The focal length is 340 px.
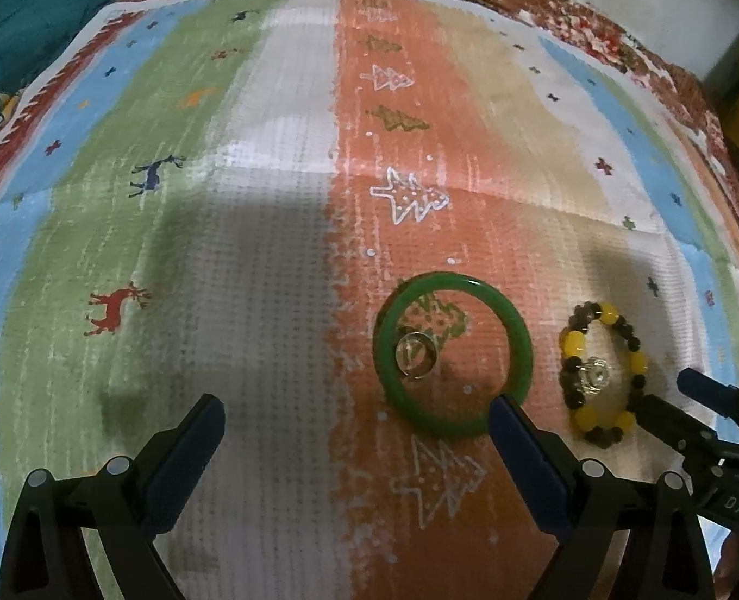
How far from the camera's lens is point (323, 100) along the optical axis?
194mm

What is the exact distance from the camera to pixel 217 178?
15.5 centimetres

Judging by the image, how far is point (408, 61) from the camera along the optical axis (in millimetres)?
241

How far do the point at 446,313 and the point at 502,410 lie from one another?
0.058m

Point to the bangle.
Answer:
[452,354]

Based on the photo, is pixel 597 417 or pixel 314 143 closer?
pixel 597 417

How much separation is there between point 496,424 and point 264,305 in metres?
0.101

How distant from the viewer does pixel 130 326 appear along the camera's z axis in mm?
118

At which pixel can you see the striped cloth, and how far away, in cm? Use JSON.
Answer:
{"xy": [263, 285], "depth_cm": 13.7}

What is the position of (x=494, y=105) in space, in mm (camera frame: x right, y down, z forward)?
(107, -164, 234)

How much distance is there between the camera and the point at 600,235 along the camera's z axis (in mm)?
192

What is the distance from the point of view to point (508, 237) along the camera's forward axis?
173 mm

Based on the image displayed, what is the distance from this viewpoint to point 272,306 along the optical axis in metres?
0.135

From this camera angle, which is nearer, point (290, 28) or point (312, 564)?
point (312, 564)

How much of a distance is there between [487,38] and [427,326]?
399 mm

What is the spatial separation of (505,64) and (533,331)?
31.1 centimetres

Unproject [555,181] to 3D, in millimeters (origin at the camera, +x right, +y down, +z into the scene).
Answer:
(134, -86, 204)

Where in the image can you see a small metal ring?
(414, 354)

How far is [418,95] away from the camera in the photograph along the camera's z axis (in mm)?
217

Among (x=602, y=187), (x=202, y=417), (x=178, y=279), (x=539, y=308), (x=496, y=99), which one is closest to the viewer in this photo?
(x=202, y=417)
